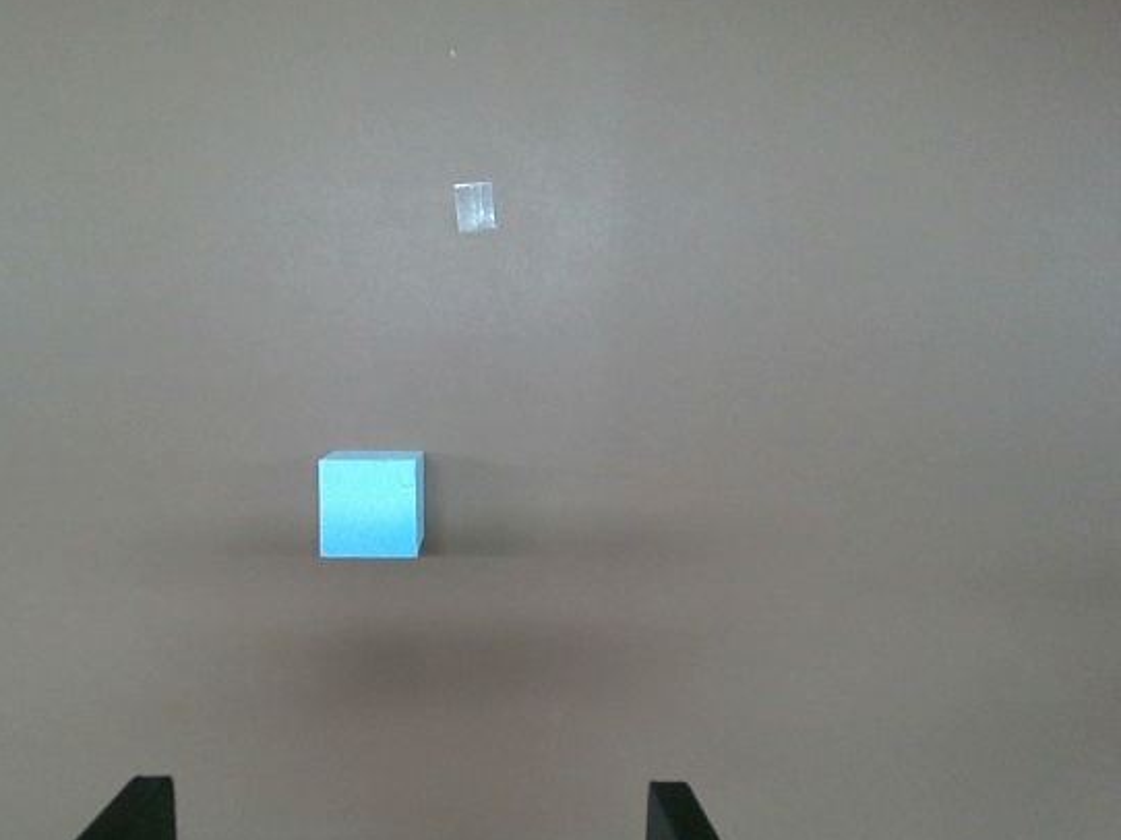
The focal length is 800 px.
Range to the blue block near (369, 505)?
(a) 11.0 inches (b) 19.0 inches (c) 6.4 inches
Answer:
b
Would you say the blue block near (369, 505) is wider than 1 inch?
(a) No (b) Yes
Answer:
b
